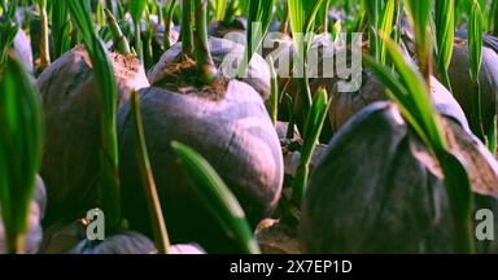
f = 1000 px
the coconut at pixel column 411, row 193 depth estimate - 107cm.
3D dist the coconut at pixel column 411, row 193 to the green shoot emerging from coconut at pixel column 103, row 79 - 37cm.
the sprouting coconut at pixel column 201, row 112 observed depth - 127cm.
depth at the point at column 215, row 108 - 128cm.
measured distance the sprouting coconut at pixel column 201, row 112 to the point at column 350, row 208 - 28cm.
